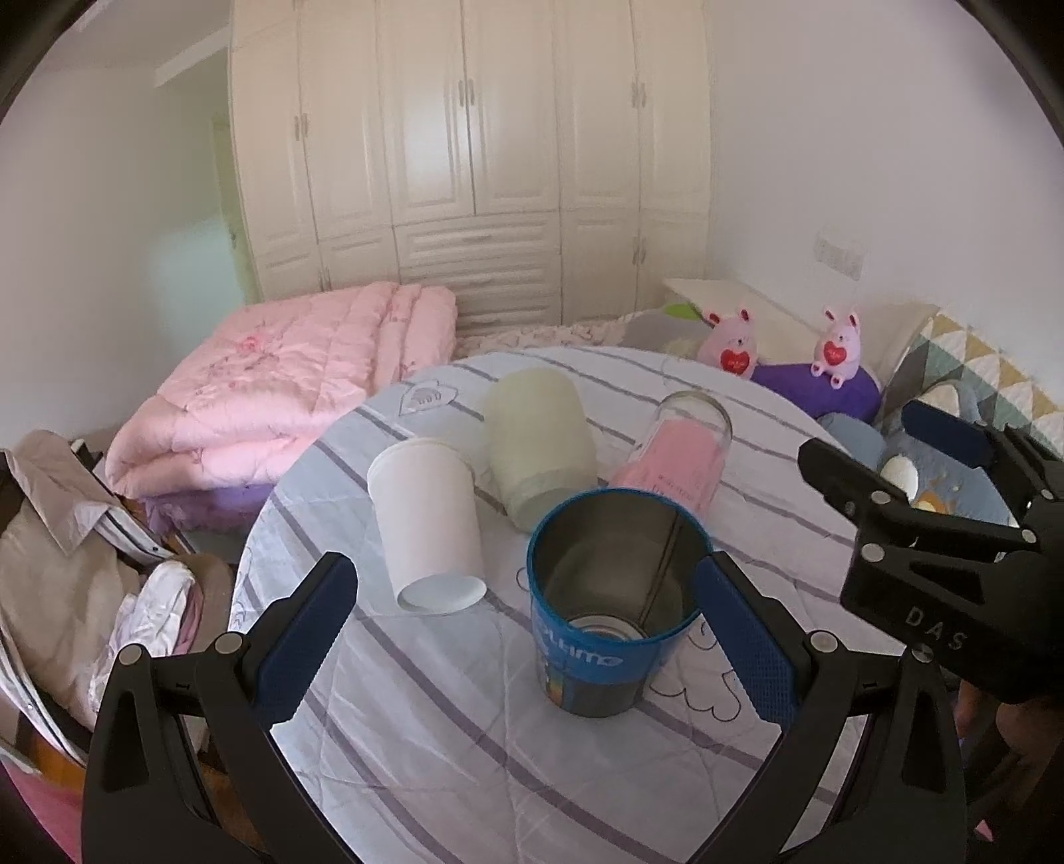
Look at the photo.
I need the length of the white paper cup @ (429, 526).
Around 109mm

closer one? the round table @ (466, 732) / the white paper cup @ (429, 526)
The round table

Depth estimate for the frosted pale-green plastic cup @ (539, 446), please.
Around 260mm

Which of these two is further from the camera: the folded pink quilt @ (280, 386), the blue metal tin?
The folded pink quilt

